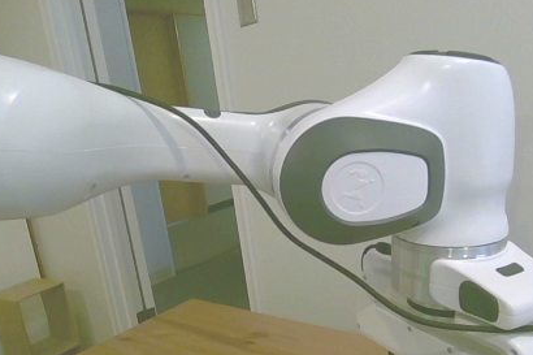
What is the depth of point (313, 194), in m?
0.32
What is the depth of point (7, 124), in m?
0.29
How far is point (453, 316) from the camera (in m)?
0.38
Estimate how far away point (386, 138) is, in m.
0.32
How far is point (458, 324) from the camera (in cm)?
37.9
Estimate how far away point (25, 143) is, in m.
0.29
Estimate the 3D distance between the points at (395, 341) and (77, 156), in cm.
30.1
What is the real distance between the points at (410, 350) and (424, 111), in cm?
20.8
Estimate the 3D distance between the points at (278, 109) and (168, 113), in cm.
9.8
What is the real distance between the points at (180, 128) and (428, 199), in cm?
20.4
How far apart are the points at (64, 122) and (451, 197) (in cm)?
25.6
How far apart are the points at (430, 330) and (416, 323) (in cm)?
1.7
